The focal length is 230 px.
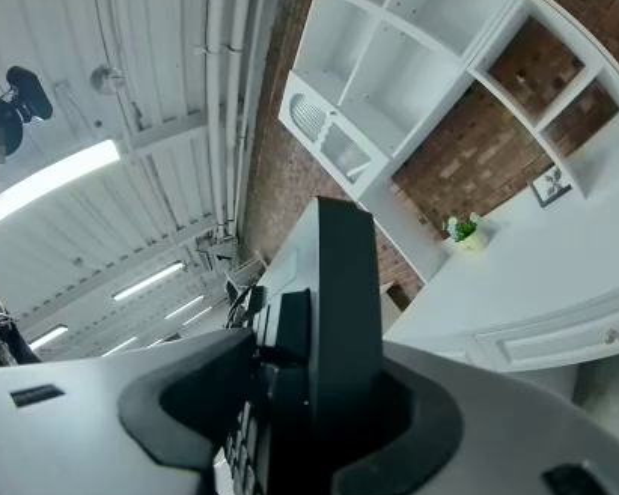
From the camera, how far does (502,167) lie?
757 millimetres

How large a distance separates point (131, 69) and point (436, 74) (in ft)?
6.19

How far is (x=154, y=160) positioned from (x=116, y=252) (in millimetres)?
1624

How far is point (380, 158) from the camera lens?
0.84 meters

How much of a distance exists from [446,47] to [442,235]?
0.92m

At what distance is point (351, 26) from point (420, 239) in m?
1.09

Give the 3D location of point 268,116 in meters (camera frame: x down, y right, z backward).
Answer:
(-1.108, -0.339, -1.720)

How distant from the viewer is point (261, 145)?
204.7 cm

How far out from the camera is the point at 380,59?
70.9 cm

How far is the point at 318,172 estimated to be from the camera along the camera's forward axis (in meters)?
1.65

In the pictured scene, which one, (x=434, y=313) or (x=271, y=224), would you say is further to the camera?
(x=271, y=224)

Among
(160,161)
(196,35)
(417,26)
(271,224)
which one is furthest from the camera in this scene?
(271,224)

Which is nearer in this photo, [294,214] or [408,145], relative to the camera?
[408,145]

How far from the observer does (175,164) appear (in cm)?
212.1

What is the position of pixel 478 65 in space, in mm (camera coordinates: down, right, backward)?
(-486, 481, -435)

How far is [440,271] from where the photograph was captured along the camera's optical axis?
39.36 inches

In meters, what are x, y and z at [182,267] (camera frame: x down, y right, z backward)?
(0.365, -2.109, -3.518)

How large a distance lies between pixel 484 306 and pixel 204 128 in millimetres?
2281

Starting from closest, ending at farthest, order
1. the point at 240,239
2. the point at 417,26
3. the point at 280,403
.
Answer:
1. the point at 280,403
2. the point at 417,26
3. the point at 240,239

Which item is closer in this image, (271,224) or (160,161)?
(160,161)

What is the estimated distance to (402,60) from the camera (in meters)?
0.74

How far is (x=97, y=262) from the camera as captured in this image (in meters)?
2.41

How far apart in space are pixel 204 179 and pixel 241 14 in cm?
206.1
